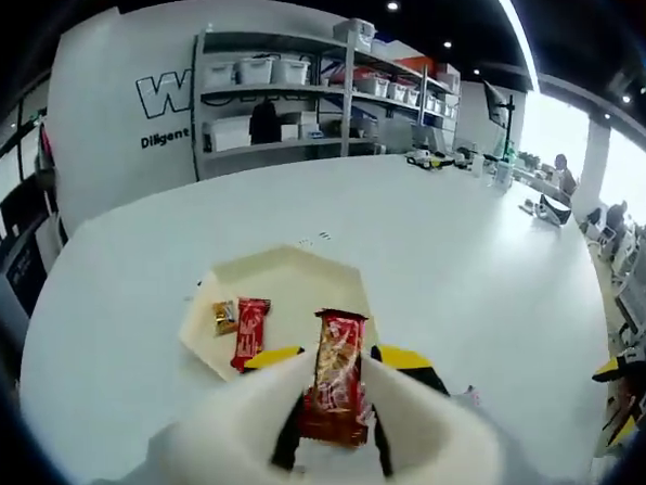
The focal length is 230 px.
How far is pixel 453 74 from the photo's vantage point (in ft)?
10.138

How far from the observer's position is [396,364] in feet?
0.276

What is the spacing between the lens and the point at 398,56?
8.902 ft

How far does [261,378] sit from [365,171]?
2.723ft

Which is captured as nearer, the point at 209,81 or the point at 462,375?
the point at 462,375

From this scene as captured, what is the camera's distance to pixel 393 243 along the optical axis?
39.1 centimetres

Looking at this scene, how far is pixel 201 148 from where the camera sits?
1.473 meters

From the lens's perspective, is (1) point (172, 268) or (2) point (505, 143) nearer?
(1) point (172, 268)

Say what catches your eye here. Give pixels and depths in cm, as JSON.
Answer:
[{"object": "cream hexagonal container", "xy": [298, 284], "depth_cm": 28.5}]

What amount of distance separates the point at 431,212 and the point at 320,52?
261.5 cm

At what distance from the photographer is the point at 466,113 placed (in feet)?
12.345

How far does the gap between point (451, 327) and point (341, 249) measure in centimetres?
20.9

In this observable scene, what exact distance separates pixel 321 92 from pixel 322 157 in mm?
857

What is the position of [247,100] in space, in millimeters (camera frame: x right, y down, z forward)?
(-809, -1485, 1977)

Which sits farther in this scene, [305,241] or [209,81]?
[209,81]

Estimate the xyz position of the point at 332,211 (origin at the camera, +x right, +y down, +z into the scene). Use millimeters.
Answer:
(20, -69, 500)

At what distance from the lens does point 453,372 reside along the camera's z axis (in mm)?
178

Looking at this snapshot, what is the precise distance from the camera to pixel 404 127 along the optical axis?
2623mm
